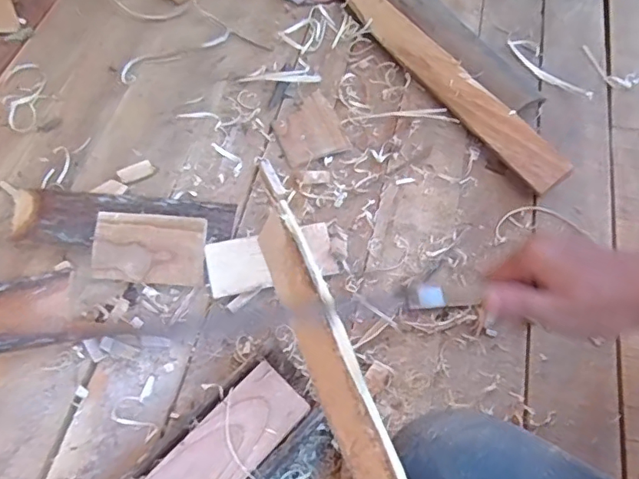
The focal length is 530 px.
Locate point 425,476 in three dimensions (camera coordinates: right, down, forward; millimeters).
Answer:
(64, 142, 316)

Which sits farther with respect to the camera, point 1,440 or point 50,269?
point 50,269

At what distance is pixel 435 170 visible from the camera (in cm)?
65.6

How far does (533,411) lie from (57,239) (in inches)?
20.99

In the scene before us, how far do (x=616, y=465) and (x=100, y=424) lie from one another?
1.608ft

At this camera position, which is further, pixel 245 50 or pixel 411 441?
pixel 245 50

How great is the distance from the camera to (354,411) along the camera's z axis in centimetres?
33.2

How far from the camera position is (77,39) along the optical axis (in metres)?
0.790

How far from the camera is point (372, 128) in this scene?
0.692m

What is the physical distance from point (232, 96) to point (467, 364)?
463mm

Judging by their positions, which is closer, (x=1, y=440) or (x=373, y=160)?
(x=1, y=440)

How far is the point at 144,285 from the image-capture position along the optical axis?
1.884 feet

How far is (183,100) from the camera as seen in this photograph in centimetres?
72.3

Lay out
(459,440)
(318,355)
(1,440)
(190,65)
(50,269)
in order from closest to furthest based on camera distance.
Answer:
(459,440)
(318,355)
(1,440)
(50,269)
(190,65)

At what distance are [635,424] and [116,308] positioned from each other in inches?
21.09

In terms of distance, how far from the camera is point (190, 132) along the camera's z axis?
0.699m

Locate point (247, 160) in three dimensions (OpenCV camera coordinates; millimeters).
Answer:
(-91, -101, 667)

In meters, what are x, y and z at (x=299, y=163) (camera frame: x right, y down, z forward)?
(-0.025, -0.095, 0.659)

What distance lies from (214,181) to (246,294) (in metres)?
0.163

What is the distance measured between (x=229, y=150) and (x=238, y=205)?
0.290 ft

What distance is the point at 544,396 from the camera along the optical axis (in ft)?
1.721

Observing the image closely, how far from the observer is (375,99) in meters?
0.720

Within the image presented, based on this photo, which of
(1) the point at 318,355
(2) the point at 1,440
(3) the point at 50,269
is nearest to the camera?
(1) the point at 318,355
